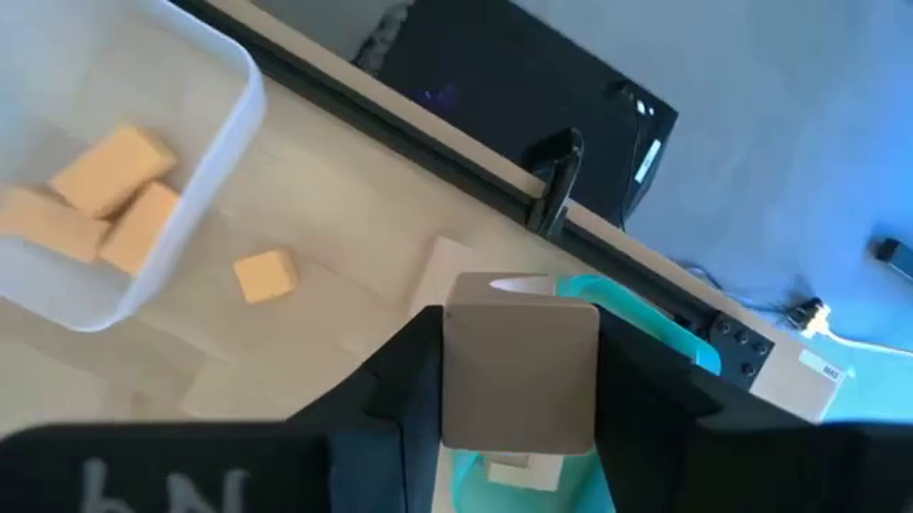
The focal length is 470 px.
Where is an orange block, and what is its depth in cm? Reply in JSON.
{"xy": [267, 277], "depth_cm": 31.3}
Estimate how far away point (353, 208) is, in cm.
34.5
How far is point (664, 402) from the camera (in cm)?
6.4
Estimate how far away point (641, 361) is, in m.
0.076
